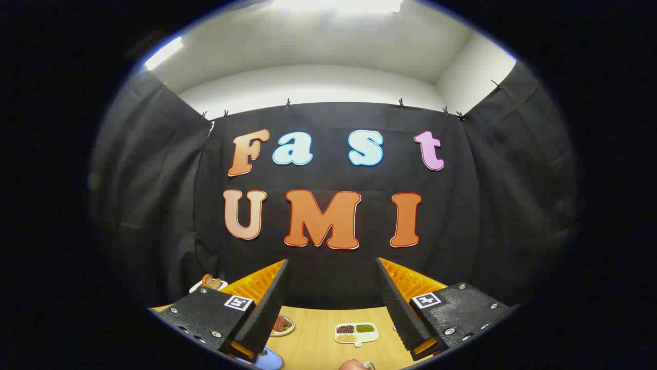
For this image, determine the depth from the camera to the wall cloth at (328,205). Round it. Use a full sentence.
From where the picture was taken, the wall cloth at (328,205) is about 31 inches away.
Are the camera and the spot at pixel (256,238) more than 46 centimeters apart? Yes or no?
Yes
